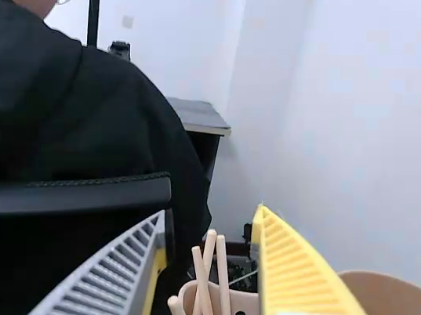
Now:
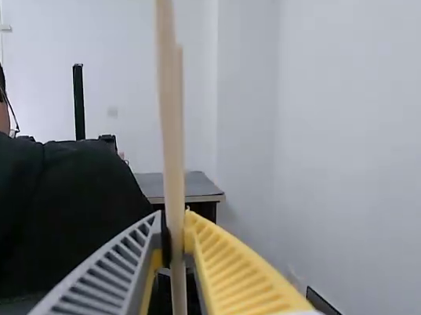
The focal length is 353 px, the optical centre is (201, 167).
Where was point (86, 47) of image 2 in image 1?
out of view
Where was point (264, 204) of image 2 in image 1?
[268, 145]
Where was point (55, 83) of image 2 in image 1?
out of view
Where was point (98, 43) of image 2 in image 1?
out of view
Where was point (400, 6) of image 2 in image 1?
out of view
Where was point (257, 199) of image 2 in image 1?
[262, 140]
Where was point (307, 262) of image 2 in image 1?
[299, 208]
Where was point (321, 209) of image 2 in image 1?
[326, 159]
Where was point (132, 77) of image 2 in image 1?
out of view
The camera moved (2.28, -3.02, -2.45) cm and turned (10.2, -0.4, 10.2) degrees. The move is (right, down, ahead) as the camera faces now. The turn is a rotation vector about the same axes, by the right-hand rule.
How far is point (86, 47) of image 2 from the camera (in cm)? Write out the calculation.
In image 1: out of view, so can't triangulate
Estimated depth ≈ 182.8 cm
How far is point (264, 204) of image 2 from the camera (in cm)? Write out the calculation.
In image 1: (268, 145)
Lens distortion: small
Corrected for the turn = (268, 145) rotated by (-10.2, 0.4, -10.2) degrees = (271, 196)
Shift in y = 196 − 204 = -8 px, too small to triangulate
Estimated depth ≈ 137.4 cm
